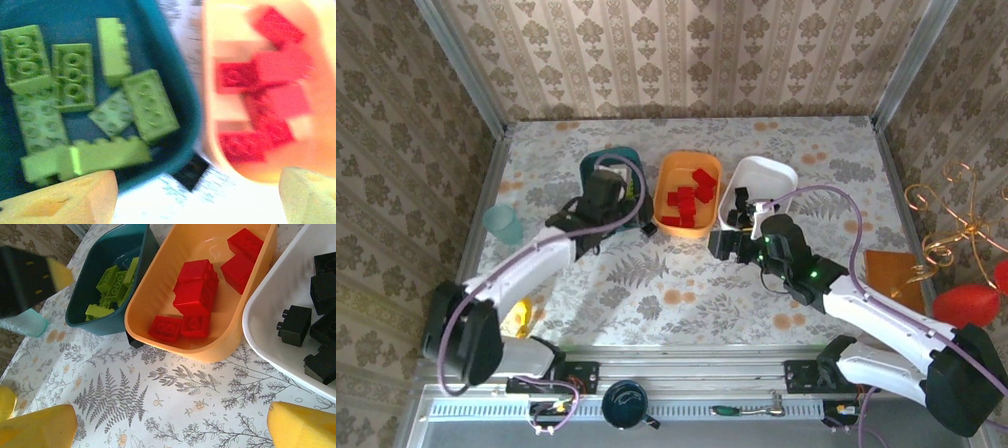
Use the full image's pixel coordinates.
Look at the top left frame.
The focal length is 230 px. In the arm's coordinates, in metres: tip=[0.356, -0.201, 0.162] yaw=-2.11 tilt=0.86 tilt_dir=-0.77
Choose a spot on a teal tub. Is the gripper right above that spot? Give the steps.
Teal tub: pixel (182, 108)
Where the gripper would land: (159, 184)
Gap right in the image ≈ 0.014 m
Gap up in the image ≈ 0.066 m
Image right, in the arm's axes = (cos(yaw), sin(yaw)) = (cos(-2.11), sin(-2.11)) = (-0.513, -0.858)
Image up, in the arm's axes = (-sin(yaw), cos(yaw)) = (0.858, -0.513)
Move = gap right × image right + gap up × image up = 0.014 × (-0.513, -0.858) + 0.066 × (0.858, -0.513) = (0.049, -0.046) m
Target = tip + move = (0.356, -0.201) + (0.049, -0.046) = (0.405, -0.247) m
Distance to move = √(0.049² + (-0.046)²) = 0.067 m
Lined up (within 0.02 m)? 0.067 ≥ 0.02, so no
